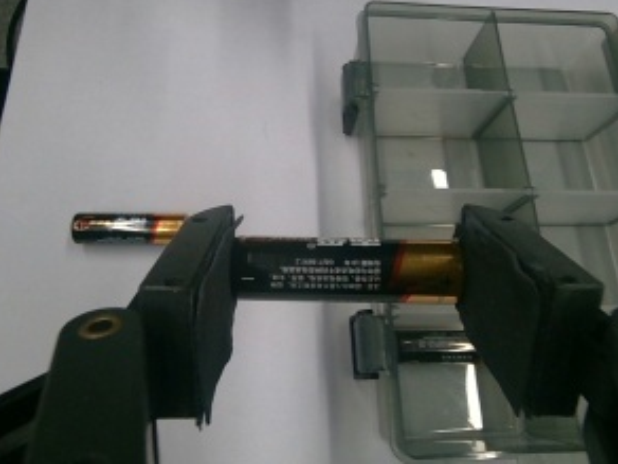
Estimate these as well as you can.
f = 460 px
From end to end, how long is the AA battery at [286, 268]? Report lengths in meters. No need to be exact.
0.04 m

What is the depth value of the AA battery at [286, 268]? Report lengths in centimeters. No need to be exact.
8 cm

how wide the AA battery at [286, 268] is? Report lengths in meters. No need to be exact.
0.01 m

